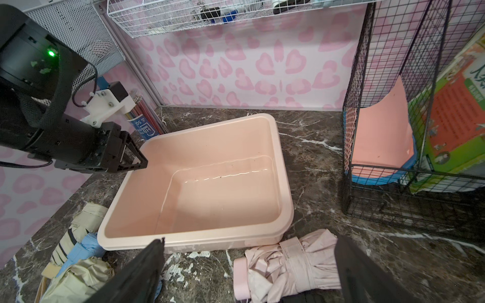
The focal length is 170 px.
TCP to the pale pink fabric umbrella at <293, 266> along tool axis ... 0.090 m.
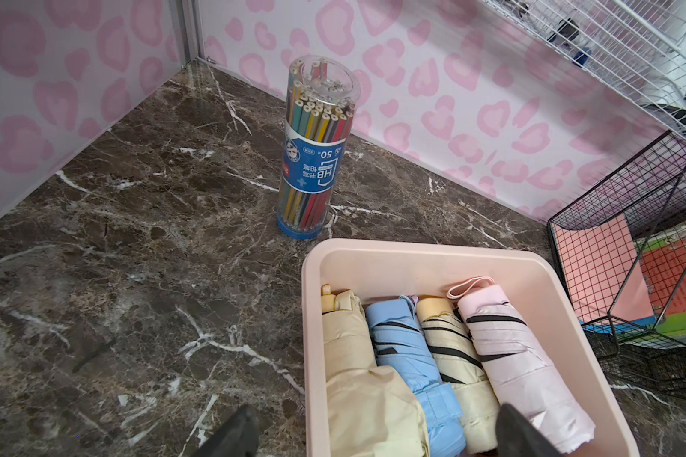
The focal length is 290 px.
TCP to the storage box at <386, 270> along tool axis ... 0.196 m.
